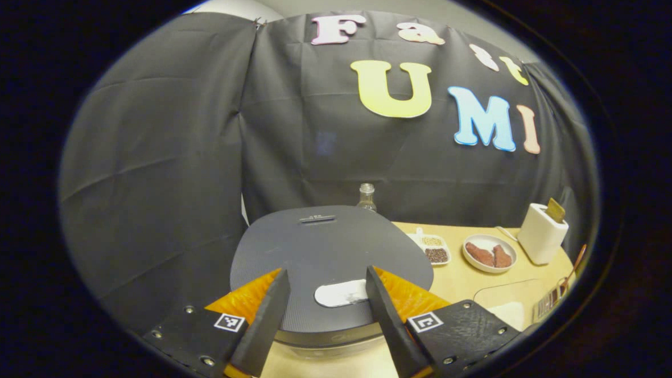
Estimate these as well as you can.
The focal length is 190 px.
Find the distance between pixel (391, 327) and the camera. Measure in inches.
Close to 2.7 inches.
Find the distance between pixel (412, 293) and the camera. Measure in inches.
Close to 3.8 inches.
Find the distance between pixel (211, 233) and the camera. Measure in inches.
Close to 24.6 inches.
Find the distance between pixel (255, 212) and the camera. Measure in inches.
Close to 34.4 inches.
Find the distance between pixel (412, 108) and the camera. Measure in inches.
Close to 24.0 inches.
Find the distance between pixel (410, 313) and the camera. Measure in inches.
Close to 3.0 inches.
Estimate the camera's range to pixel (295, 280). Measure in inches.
Estimated at 5.7 inches.
